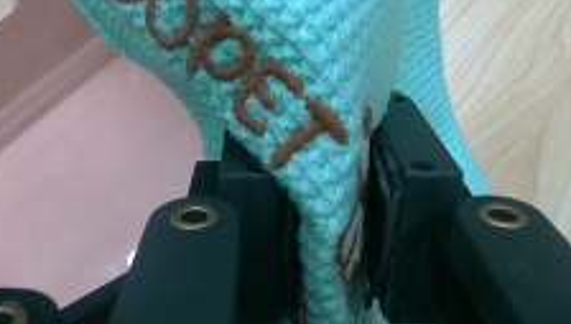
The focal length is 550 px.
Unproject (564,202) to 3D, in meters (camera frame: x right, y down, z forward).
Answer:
(0.131, 0.019, 0.262)

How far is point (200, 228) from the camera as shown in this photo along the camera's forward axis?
0.241 feet

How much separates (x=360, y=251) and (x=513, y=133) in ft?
0.702

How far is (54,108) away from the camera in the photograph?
0.996ft

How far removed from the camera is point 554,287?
0.205 ft

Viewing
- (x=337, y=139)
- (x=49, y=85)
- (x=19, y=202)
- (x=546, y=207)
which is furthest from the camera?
(x=49, y=85)

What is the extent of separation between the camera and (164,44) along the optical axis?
0.280 feet

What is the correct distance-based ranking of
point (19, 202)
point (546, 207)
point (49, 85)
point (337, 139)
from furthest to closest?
1. point (49, 85)
2. point (19, 202)
3. point (546, 207)
4. point (337, 139)

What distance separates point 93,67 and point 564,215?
0.257 meters

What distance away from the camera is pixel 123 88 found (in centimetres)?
30.5

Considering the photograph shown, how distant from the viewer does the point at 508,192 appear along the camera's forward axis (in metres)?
0.266

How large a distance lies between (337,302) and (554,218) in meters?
0.210

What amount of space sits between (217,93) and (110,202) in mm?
213

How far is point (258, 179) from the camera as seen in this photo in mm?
82

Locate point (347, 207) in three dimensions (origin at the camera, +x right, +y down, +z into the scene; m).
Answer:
(0.009, 0.007, 0.085)

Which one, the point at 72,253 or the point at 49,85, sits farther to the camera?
the point at 49,85

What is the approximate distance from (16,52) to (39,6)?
2.8 centimetres

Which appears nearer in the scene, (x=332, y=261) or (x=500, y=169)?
(x=332, y=261)

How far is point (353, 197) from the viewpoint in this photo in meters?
0.085

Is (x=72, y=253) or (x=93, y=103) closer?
(x=72, y=253)

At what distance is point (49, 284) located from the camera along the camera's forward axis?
0.268m

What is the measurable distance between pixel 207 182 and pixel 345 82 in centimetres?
2.8

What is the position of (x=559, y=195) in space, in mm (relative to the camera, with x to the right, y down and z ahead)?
(130, 16, 264)
